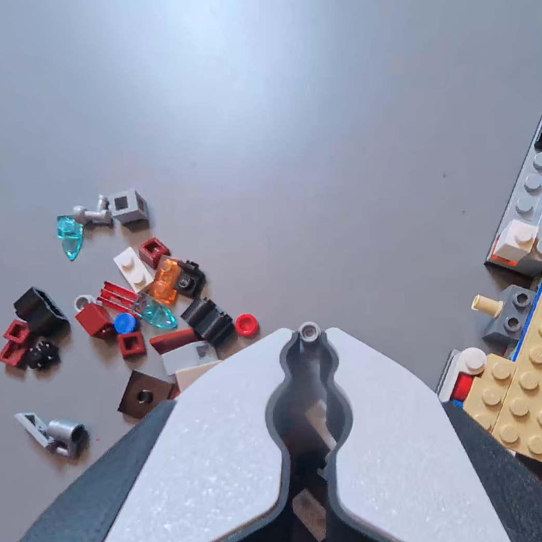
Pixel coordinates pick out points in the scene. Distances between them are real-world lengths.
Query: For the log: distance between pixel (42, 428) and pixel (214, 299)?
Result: About 7.7 cm
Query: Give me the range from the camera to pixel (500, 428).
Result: About 10.8 cm
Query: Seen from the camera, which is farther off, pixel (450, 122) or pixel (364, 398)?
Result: Pixel (450, 122)
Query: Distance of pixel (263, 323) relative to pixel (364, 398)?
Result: About 6.5 cm
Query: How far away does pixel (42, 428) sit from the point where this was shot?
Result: About 15.1 cm
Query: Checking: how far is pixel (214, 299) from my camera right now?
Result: About 15.7 cm
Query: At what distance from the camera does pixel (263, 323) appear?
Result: About 15.1 cm
